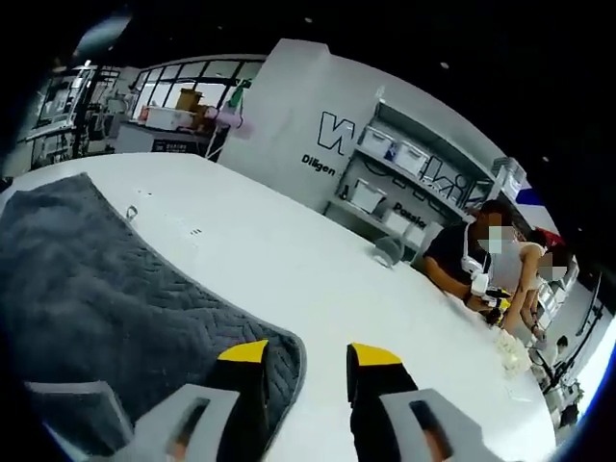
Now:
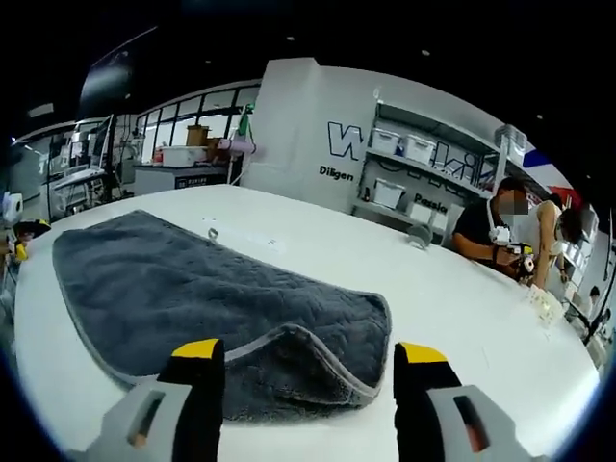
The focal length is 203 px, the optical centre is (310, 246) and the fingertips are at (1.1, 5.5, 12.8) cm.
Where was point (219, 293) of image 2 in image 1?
[92, 297]
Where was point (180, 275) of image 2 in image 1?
[70, 265]
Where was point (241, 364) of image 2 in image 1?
[99, 397]
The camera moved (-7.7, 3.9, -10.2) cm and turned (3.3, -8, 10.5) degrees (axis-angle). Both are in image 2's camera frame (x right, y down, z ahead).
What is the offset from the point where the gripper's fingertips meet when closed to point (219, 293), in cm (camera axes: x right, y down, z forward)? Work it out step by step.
Match in image 1: (92, 297)
Lens distortion: too large to triangulate
Depth by eye ≈ 24.4 cm
Right of the camera ≈ -11.9 cm
Down from the camera ≈ 6.1 cm
Offset = (right, down, depth) − fingertips = (-11.9, 6.1, 24.4) − (1.1, 5.5, 12.8) = (-13.0, 0.6, 11.6) cm
Would closing now pinch that exact spot? no
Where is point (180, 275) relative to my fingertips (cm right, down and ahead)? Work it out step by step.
Match in image 1: (70, 265)
Lens distortion: too large to triangulate
Depth by eye ≈ 25.4 cm
Right of the camera ≈ -19.2 cm
Down from the camera ≈ 4.3 cm
Offset = (right, down, depth) − fingertips = (-19.2, 4.3, 25.4) − (1.1, 5.5, 12.8) = (-20.3, -1.2, 12.6) cm
Would closing now pinch that exact spot? no
